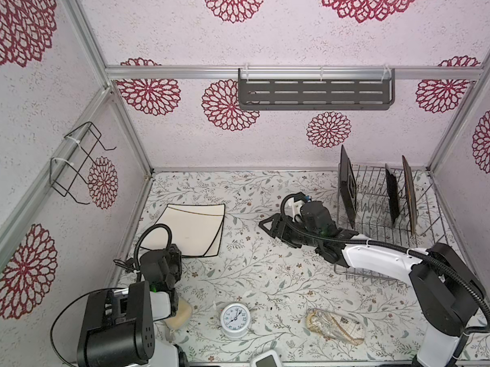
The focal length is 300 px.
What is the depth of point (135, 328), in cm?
45.6
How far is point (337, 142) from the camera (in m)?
1.194
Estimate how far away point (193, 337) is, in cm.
83.0
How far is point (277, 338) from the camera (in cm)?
82.8
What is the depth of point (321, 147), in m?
1.214
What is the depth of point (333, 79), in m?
0.947
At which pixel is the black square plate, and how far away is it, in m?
(347, 186), 0.922 m
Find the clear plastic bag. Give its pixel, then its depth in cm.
(332, 327), 81.5 cm
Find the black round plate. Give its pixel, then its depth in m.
(392, 181), 0.953 m
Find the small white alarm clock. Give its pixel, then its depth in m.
(235, 320), 0.822 m
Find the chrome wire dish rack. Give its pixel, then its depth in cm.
(374, 221), 107.7 cm
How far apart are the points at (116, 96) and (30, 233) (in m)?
0.519
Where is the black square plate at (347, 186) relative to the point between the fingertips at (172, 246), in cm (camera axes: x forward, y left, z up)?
-1.6, -54.2, 18.5
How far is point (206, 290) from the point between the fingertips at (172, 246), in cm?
17.2
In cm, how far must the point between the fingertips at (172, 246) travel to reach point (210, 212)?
19.0
